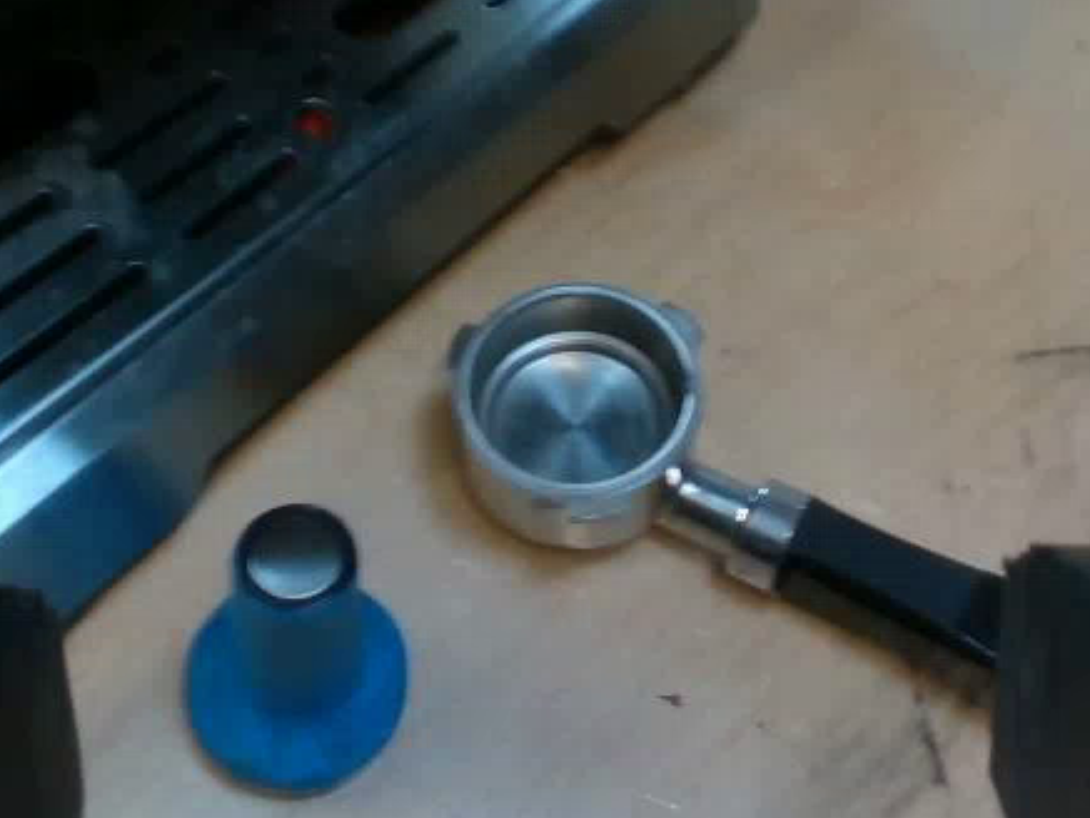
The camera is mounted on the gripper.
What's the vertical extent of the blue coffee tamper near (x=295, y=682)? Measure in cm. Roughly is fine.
I'd say 7 cm.
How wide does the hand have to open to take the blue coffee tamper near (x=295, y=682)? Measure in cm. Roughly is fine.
That'd be about 5 cm.
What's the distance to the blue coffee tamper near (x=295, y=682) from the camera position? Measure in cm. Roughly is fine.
About 32 cm from the camera.
